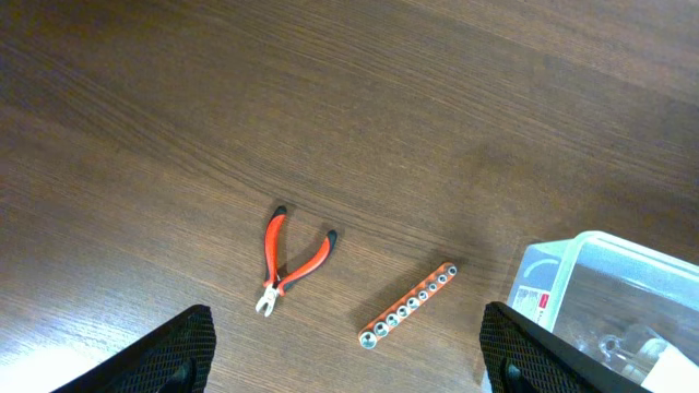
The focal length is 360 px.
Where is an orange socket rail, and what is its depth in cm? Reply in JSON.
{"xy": [421, 294], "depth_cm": 36.1}
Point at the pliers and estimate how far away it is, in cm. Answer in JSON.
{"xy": [277, 285], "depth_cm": 35.9}
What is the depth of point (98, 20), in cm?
40.5
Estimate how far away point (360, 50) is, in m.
0.404
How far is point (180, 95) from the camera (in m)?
0.394
